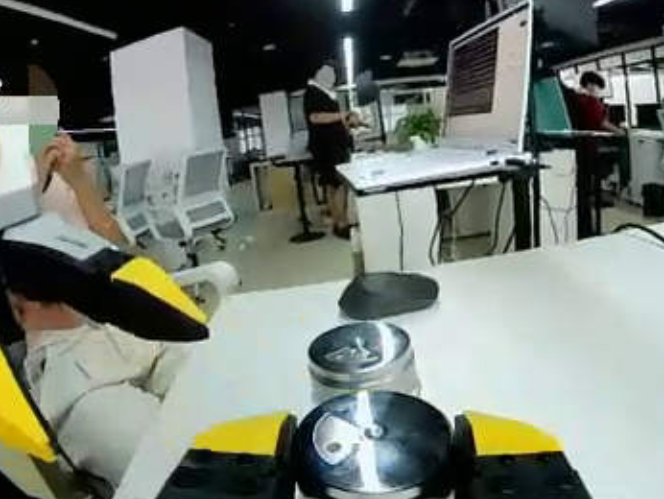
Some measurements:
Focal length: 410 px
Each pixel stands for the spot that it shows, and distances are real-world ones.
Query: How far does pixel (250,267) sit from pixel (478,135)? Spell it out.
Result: two hundred eighty-nine centimetres
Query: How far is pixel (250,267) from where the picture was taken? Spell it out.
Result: three hundred thirty-six centimetres
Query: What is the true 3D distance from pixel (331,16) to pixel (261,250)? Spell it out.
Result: three hundred forty-two centimetres
